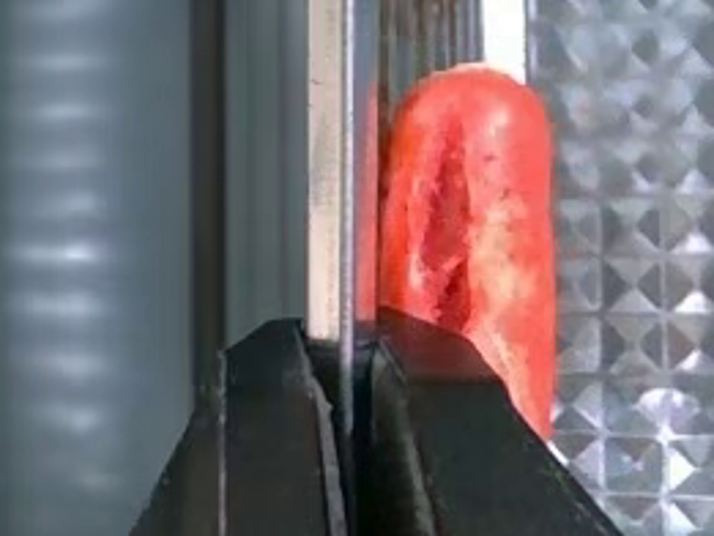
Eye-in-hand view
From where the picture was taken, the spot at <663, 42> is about 32 centimeters away.
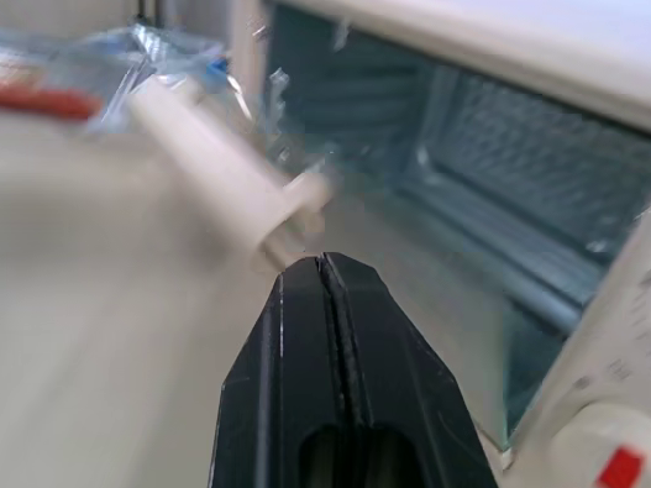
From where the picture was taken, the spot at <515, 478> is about 22 centimeters away.
